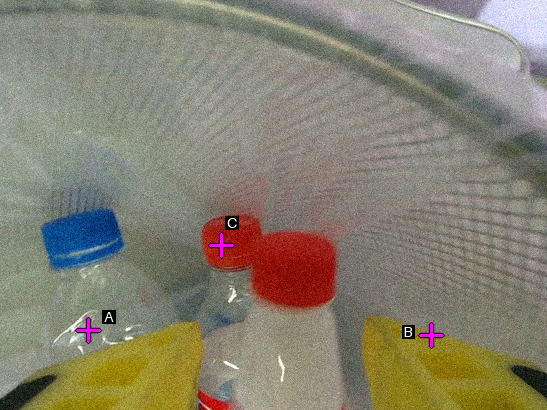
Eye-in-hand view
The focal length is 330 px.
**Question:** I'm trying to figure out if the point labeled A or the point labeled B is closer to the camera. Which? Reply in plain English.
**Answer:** The point labeled B, I think.

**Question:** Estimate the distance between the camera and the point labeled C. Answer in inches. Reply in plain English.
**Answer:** Approximately 5.9 inches.

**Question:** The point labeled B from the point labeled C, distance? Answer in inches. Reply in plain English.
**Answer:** About 3.8 inches, straight-line.

